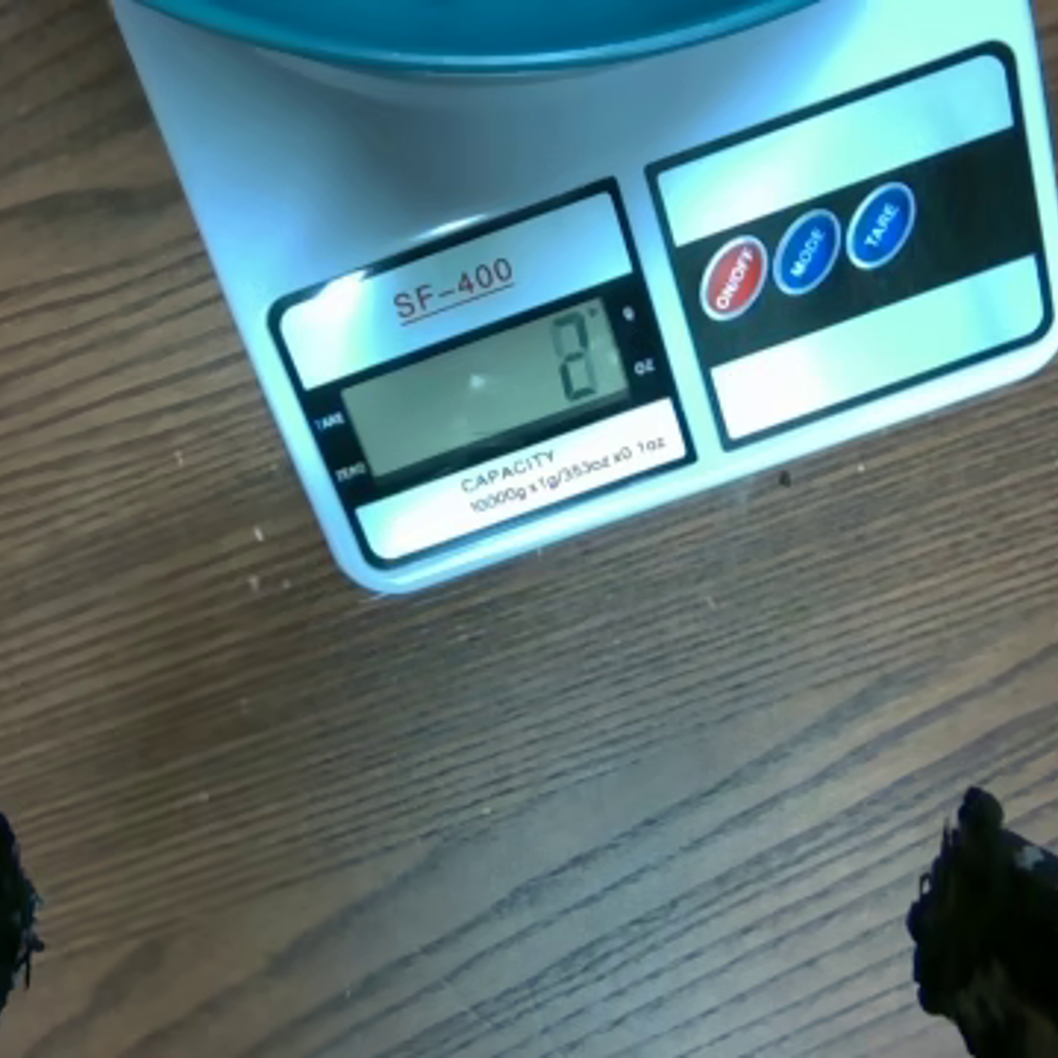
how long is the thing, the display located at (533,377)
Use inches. 2.0 inches
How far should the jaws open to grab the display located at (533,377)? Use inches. 0.7 inches
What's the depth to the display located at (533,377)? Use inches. 7.1 inches
